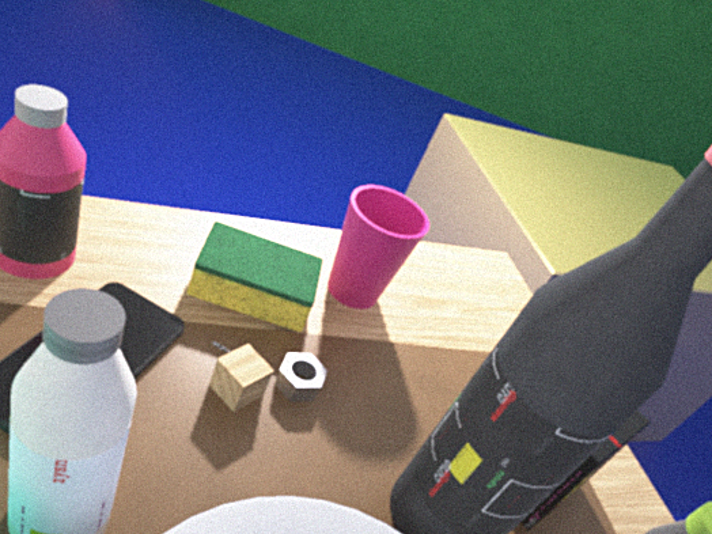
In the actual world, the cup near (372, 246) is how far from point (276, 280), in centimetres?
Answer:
8.3 centimetres
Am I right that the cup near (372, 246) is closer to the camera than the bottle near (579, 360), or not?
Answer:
no
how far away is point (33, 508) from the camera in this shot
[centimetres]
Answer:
29.4 centimetres
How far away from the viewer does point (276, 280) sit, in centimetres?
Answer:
50.5 centimetres
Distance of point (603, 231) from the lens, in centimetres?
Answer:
135.3 centimetres
